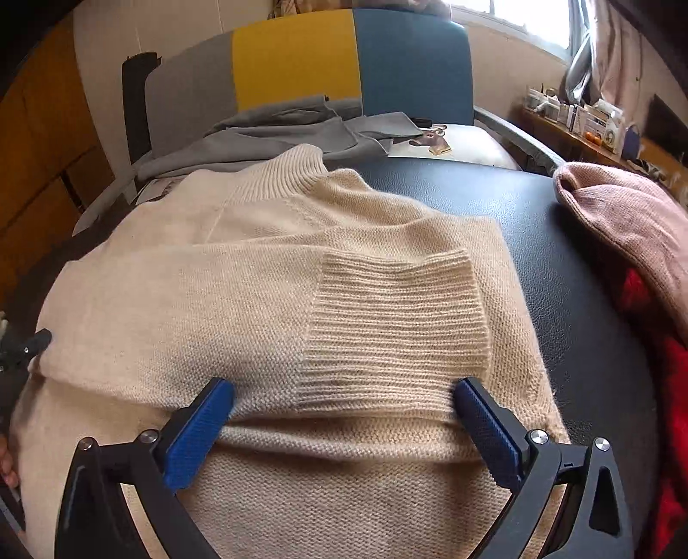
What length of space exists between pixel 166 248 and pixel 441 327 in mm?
201

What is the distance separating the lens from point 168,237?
0.208m

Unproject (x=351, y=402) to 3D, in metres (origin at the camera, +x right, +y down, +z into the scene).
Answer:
(0.004, 0.040, 0.099)

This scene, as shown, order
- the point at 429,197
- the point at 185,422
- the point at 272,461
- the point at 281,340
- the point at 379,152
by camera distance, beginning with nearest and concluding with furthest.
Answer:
the point at 185,422 < the point at 272,461 < the point at 281,340 < the point at 429,197 < the point at 379,152

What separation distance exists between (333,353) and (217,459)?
2.84 inches

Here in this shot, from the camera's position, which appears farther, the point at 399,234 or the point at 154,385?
the point at 399,234

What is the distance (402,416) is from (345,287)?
0.070 meters

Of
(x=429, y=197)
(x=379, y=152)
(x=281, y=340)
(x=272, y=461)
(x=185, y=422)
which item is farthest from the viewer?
(x=379, y=152)

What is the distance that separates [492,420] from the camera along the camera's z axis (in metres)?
0.074

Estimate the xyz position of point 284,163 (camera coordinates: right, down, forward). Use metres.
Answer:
(-0.067, -0.159, 0.271)

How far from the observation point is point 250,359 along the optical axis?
4.43 inches

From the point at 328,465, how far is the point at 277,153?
601 millimetres

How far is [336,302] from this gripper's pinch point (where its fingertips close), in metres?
0.036

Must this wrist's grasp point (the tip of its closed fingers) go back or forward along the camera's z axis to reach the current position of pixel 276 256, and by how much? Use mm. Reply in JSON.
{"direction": "forward", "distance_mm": 24}

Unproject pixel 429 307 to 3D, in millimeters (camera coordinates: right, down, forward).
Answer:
(42, 3, 124)

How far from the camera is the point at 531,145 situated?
44.2 cm

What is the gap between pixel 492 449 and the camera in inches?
2.73

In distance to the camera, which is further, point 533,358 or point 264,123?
point 264,123

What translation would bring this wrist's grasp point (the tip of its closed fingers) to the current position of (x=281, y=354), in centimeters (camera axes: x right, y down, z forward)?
(-2.8, -1.3, -1.5)

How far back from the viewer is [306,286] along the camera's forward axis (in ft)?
0.455

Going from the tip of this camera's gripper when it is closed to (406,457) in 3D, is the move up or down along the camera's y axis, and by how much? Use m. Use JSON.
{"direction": "down", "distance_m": 0.023}

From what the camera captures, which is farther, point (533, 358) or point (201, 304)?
point (201, 304)

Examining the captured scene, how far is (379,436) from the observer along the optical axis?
0.093m

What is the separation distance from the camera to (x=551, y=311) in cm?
14.5

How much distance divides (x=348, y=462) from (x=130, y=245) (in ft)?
0.928

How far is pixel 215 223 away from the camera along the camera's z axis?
21.2 centimetres

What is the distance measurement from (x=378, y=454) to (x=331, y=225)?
154 mm
